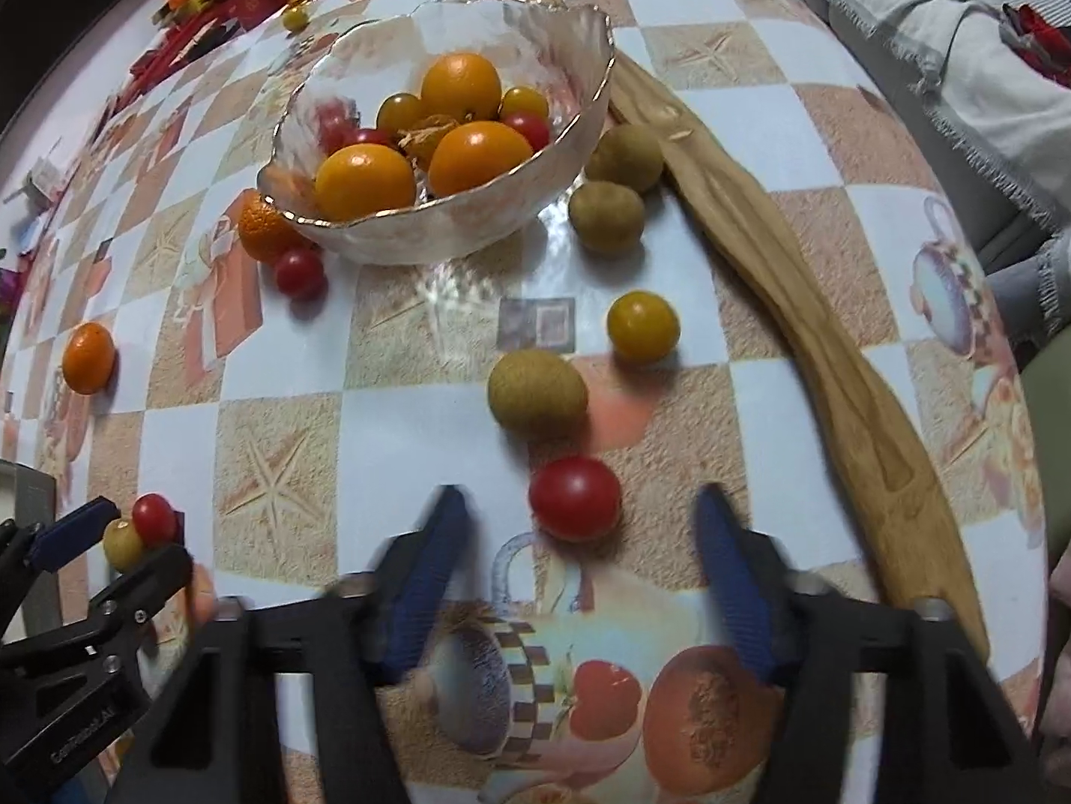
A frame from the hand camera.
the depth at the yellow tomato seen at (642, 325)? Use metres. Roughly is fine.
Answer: about 0.12 metres
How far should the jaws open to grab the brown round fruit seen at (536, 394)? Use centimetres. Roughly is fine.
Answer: about 3 centimetres
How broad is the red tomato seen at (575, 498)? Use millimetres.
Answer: about 24 millimetres
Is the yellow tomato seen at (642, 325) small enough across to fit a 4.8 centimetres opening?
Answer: yes
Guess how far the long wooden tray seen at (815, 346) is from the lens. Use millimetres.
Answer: about 123 millimetres
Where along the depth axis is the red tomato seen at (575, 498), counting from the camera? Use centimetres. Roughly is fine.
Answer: about 11 centimetres
